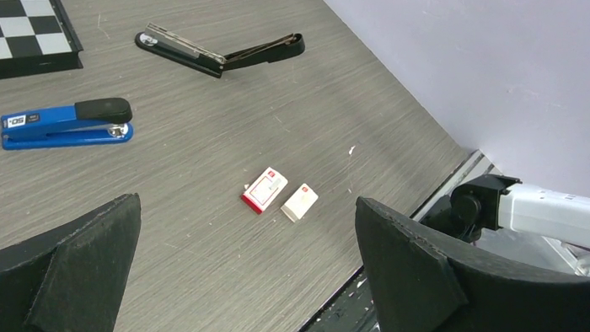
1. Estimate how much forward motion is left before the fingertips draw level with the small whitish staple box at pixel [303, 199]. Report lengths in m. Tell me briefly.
About 0.214 meters along the axis.
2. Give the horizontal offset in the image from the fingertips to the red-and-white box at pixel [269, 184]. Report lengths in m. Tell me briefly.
0.027 meters to the right.
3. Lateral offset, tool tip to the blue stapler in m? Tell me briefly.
About 0.195 meters to the left.
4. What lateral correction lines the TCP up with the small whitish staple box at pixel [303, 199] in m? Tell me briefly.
0.078 meters to the right.
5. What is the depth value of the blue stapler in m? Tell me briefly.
Close to 0.443 meters.
